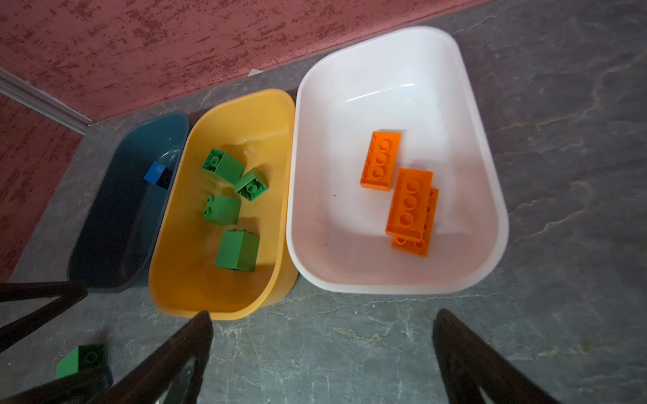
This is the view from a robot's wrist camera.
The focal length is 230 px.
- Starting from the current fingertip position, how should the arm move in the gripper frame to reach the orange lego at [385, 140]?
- right: 0.08 m, up: 0.02 m and forward: 0.19 m
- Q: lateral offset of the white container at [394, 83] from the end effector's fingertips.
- right: 0.10 m
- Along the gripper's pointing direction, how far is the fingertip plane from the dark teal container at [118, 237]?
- about 0.23 m
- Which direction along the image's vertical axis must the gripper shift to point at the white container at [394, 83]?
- up
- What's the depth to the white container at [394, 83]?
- about 0.28 m
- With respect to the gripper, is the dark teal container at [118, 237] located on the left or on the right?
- left
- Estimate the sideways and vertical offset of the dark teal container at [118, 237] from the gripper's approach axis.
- left: 0.31 m and down: 0.13 m
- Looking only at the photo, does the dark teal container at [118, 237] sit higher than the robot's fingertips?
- yes
